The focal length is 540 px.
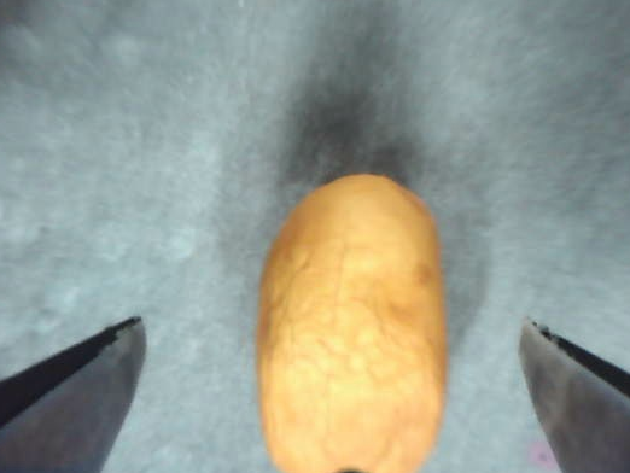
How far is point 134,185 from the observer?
0.20 m

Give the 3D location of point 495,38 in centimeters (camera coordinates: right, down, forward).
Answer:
(6.0, -6.6, 17.7)

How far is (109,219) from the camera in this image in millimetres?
198

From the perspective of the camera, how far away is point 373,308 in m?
0.13

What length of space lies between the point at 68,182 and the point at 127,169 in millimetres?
22

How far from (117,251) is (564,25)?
0.17 metres

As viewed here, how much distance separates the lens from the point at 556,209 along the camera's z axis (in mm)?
181

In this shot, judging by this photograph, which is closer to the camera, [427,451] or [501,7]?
[427,451]

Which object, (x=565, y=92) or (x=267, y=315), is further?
(x=565, y=92)

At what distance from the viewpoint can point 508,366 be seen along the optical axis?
190 millimetres

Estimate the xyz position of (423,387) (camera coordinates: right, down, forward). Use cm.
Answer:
(2.6, 3.7, 13.2)

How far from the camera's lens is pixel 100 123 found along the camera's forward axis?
0.636 ft

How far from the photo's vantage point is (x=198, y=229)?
0.20 meters

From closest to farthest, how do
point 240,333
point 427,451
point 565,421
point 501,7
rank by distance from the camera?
point 565,421 < point 427,451 < point 501,7 < point 240,333

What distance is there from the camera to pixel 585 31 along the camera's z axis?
0.17 m

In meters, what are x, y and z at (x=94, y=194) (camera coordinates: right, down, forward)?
(-0.078, -0.015, 0.197)

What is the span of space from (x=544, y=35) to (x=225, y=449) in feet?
0.60

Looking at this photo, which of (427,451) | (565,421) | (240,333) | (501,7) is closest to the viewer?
(565,421)

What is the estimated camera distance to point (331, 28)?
18.2 cm

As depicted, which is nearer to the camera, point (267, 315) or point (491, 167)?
point (267, 315)

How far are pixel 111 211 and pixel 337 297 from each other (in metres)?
0.10

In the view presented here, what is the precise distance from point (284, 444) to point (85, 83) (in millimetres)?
140
